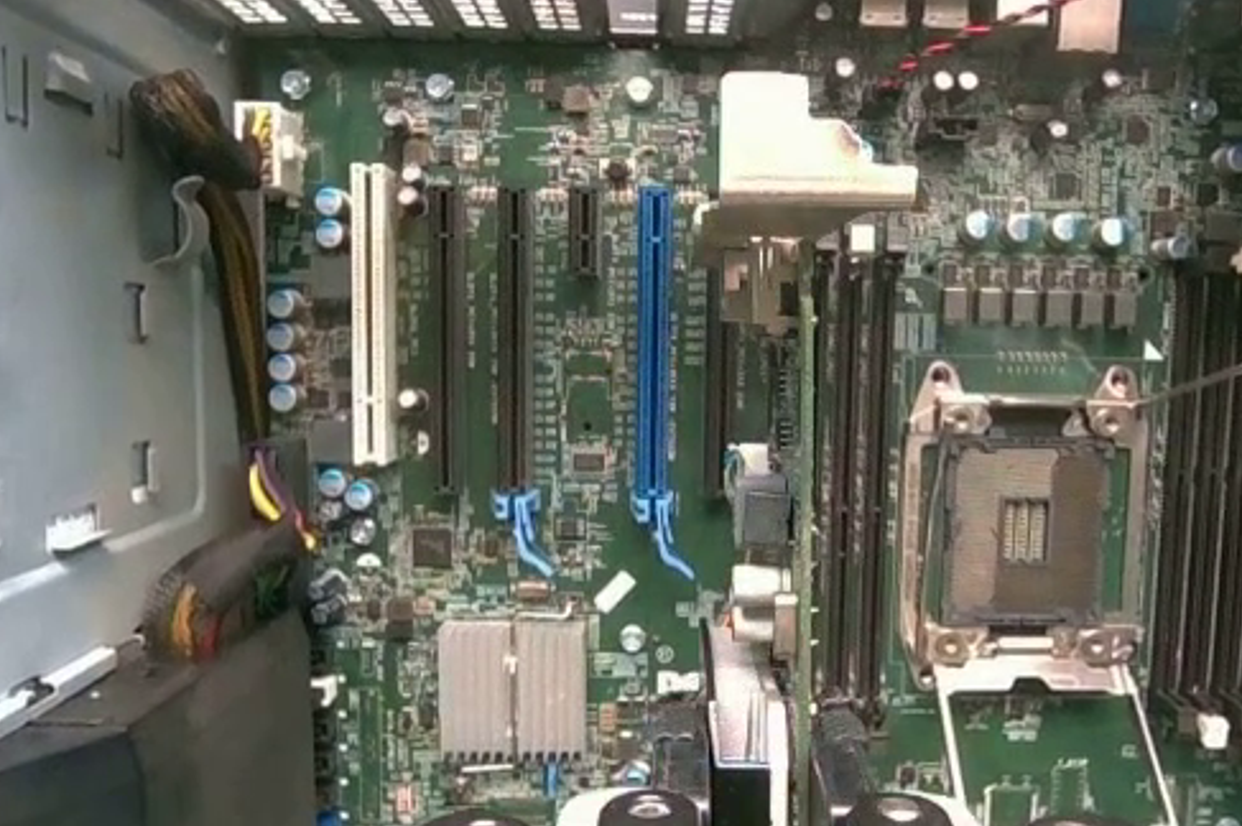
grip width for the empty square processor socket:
5 cm
